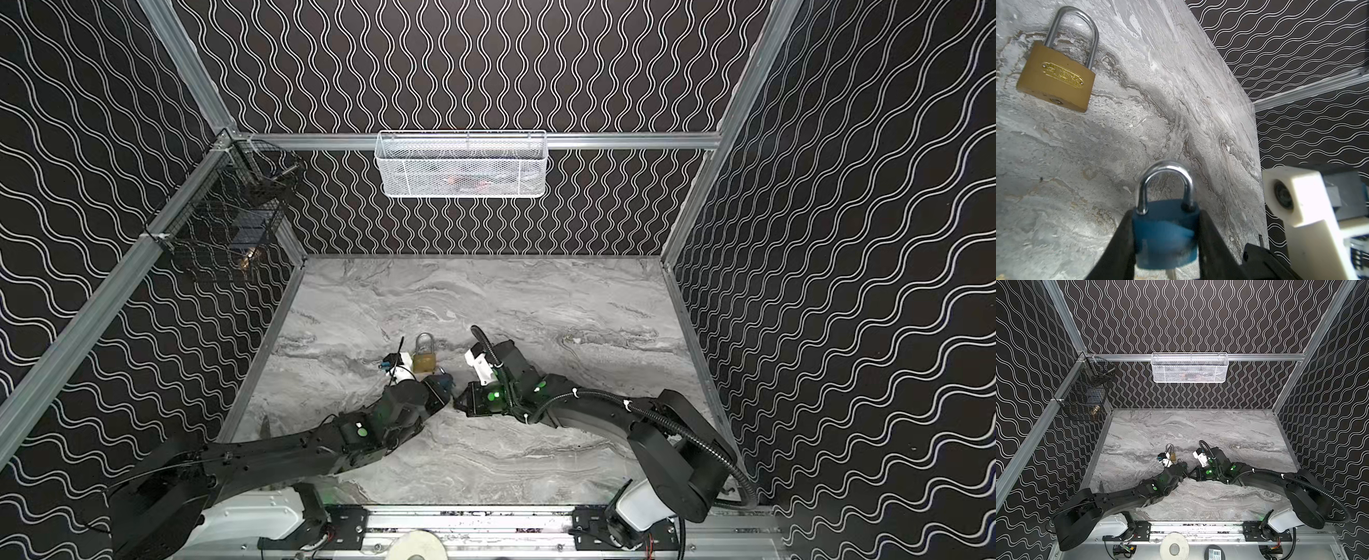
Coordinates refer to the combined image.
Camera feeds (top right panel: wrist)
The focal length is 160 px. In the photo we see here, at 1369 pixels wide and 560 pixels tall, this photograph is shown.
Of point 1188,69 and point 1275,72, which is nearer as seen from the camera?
point 1188,69

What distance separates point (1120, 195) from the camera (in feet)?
0.612

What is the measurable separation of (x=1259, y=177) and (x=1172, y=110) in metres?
0.504

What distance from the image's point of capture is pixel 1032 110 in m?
0.130

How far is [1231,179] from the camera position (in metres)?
0.440

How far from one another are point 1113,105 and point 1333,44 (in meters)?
0.718

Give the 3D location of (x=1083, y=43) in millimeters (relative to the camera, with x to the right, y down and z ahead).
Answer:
(-122, -110, 175)

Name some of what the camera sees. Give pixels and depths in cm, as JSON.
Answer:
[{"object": "small blue padlock", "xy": [1165, 237], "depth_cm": 8.1}]

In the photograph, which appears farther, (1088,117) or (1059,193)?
(1088,117)

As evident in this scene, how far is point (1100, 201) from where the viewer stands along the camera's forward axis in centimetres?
16.7

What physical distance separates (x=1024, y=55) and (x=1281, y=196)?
245 mm

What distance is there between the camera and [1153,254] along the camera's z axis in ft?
0.265

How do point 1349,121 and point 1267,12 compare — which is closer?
point 1267,12

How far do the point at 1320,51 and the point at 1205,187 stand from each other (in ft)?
1.999

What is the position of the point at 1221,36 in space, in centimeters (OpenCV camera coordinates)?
(12.9, -33.0, 52.9)

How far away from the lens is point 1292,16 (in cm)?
47.4

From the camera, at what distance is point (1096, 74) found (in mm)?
183

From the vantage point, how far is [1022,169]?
0.398 ft
